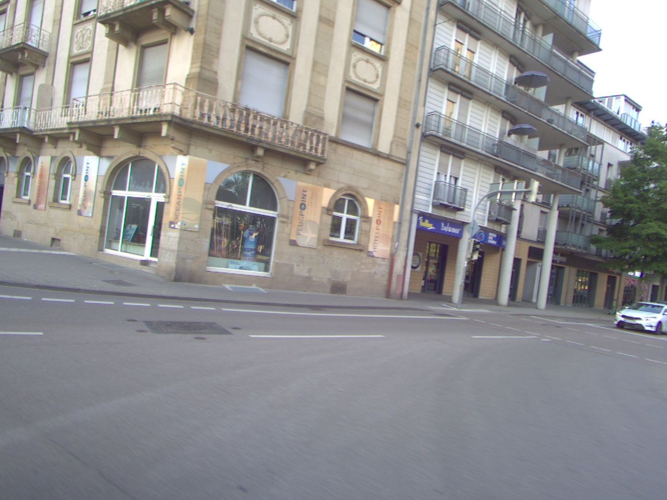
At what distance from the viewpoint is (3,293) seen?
8.60 meters

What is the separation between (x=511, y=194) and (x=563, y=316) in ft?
28.4

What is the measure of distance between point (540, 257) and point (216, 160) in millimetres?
24756

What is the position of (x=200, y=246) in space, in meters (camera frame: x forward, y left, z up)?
(13.44, 4.18, 0.12)

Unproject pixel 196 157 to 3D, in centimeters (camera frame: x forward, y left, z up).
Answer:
(1319, 421, 275)

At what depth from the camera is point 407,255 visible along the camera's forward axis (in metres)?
17.9

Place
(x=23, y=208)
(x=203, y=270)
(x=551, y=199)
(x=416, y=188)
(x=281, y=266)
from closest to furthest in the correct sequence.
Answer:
1. (x=203, y=270)
2. (x=281, y=266)
3. (x=416, y=188)
4. (x=23, y=208)
5. (x=551, y=199)

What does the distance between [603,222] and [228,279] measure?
33636 mm

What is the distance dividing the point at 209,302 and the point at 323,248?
18.0ft

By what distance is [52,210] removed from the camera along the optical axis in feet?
58.8

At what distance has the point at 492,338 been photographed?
1060 centimetres

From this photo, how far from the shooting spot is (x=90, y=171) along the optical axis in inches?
644

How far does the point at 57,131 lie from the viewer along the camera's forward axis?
56.0ft

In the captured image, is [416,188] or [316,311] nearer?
[316,311]

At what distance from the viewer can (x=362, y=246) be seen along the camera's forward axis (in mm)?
16467

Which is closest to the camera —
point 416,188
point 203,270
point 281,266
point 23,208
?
point 203,270

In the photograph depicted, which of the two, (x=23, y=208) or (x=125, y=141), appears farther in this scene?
(x=23, y=208)

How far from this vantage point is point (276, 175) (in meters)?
14.5

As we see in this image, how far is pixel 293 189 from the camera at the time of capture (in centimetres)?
1493

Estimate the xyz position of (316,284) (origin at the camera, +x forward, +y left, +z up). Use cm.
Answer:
(1563, 63, -127)

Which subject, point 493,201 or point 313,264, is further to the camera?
point 493,201

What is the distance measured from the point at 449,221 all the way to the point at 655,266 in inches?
701

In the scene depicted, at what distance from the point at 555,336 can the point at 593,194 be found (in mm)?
26306
